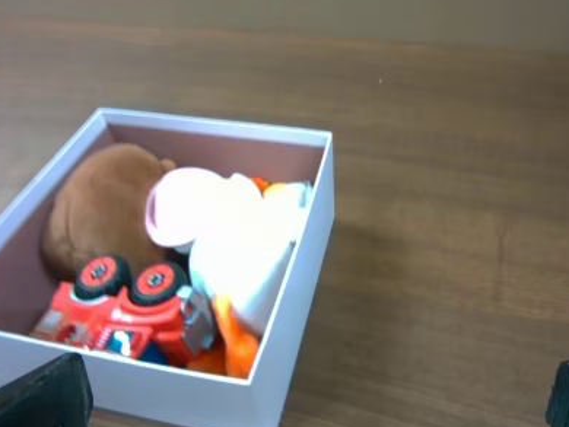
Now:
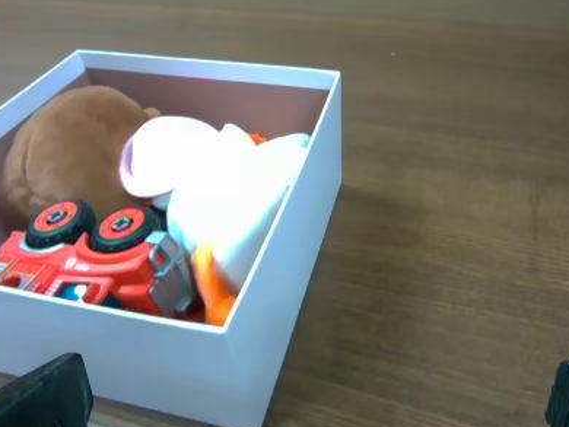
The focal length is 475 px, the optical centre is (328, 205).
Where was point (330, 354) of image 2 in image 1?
[328, 376]
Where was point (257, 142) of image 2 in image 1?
[261, 188]
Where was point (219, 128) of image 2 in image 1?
[227, 177]
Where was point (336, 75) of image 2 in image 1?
[329, 135]
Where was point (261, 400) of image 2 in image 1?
[274, 419]
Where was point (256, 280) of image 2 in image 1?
[272, 331]
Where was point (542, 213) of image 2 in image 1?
[506, 244]
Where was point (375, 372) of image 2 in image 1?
[365, 391]
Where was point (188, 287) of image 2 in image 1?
[211, 327]
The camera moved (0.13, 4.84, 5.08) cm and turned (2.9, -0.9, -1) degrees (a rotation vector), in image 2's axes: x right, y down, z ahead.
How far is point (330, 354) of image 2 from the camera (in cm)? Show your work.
Same point in image 1: (328, 376)
Lens distortion: small
With the camera's turn undone = (328, 376) rotated by (-2.9, 0.9, 1) degrees = (332, 404)
Shift in y = 404 - 354 = 50 px
Pixels from centre = 404 - 205 = 199 px
Depth = (focal length * move down - pixels from centre * move ahead) / shift = (475 * 4.84 - 199 * 5.08) / 50 = (2299 - 1010.92) / 50 = 1288.08 / 50 = 25.8 cm
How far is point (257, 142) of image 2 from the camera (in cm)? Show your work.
Same point in image 1: (261, 188)
Lens distortion: small
With the camera's turn undone = (261, 188) rotated by (-2.9, 0.9, 1) degrees = (269, 211)
Shift in y = 211 - 142 = 69 px
Pixels from centre = 211 - 205 = 6 px
Depth = (focal length * move down - pixels from centre * move ahead) / shift = (475 * 4.84 - 6 * 5.08) / 69 = (2299 - 30.48) / 69 = 2268.52 / 69 = 32.9 cm
